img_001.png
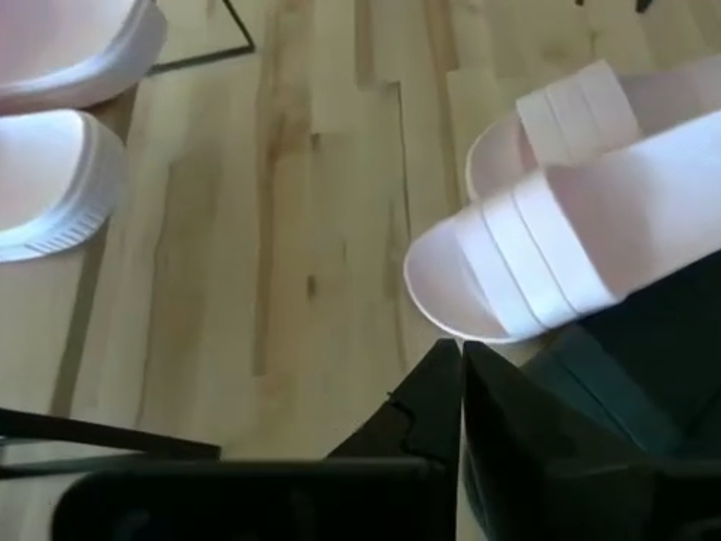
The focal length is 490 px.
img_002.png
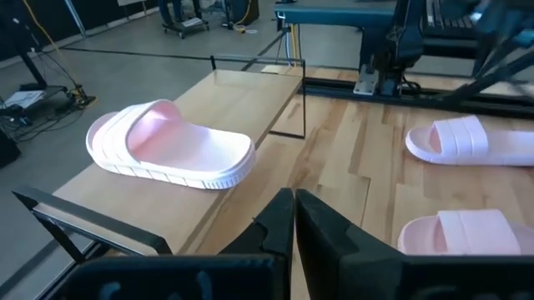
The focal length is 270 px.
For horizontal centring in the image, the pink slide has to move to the right.
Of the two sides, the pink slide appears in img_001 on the right.
